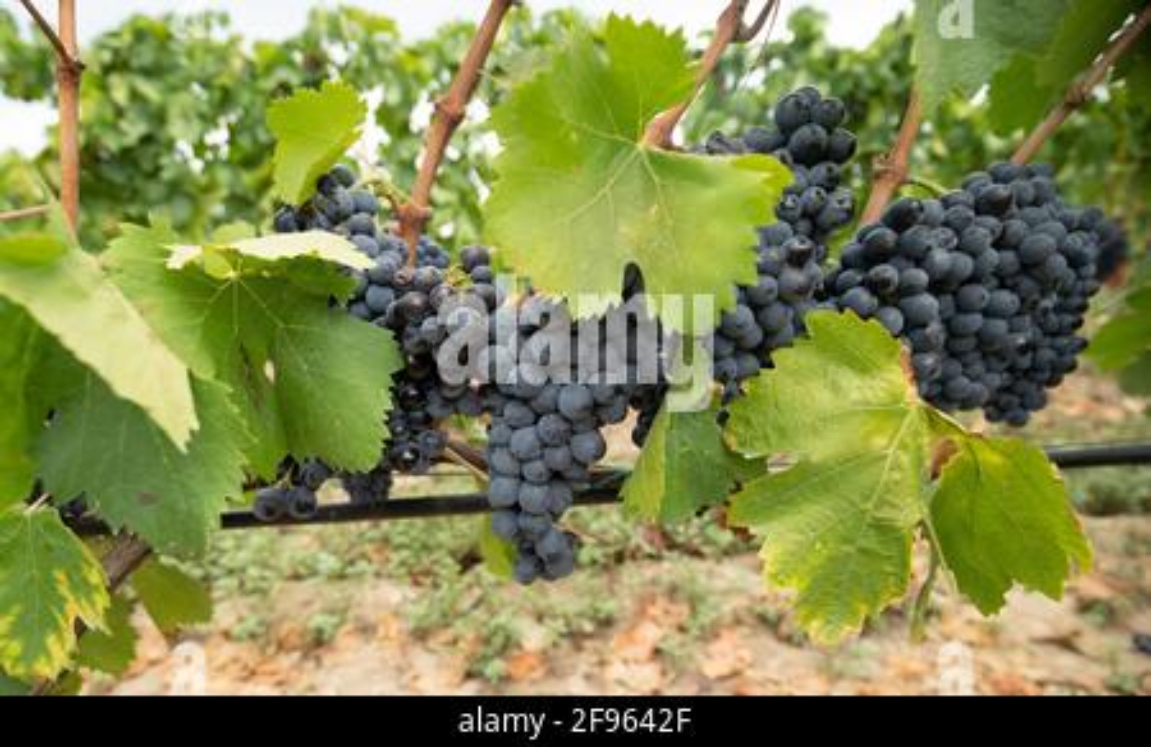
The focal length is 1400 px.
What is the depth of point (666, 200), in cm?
60.0
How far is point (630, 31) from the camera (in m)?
0.575
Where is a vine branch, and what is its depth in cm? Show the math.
Pixel: (893, 162)
Opposite edges: (868, 223), (916, 93)
Size in pixels = √((916 − 868)² + (223 − 93)²) = 139 px
Actual size ≈ 7.0 cm
Distance from the camera = focal length × actual size ÷ size in pixels = 1400 × 7.0 ÷ 139 = 70.5 cm
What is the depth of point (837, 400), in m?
0.646
